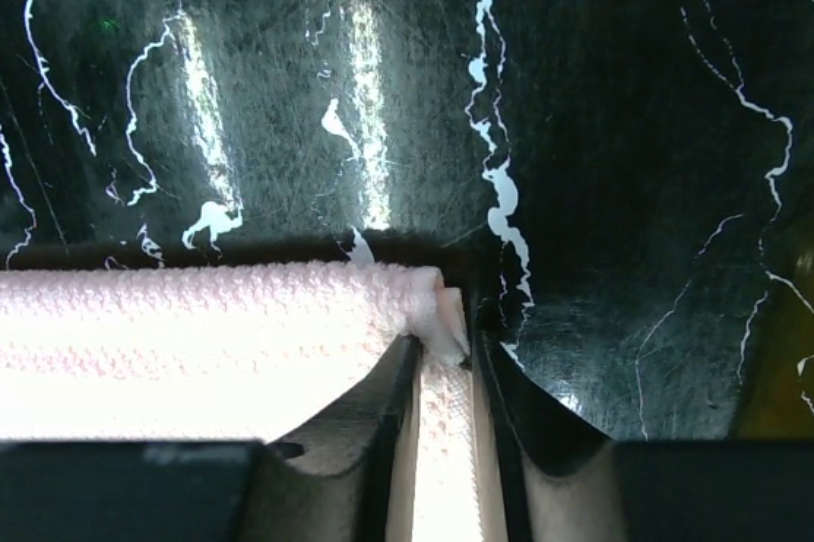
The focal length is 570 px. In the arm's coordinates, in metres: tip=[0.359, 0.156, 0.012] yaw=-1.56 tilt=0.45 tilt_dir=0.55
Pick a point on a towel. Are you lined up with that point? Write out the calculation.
Towel: at (215, 352)
Going straight down, the gripper lands at: (446, 345)
Offset right in the image ≈ -0.065 m
Offset up in the image ≈ -0.008 m
Image right, in the arm's axes = (cos(yaw), sin(yaw)) = (cos(-1.56), sin(-1.56)) = (0.011, -1.000)
Image up, in the arm's axes = (-sin(yaw), cos(yaw)) = (1.000, 0.011)
Move = offset right · image right + offset up · image up = -0.065 · (0.011, -1.000) + (-0.008) · (1.000, 0.011) = (-0.009, 0.065) m
Goal = tip + move = (0.359, 0.156) + (-0.009, 0.065) = (0.350, 0.221) m
Distance to move = √((-0.009)² + 0.065²) = 0.066 m
Lined up (within 0.02 m)? 0.066 ≥ 0.02, so no
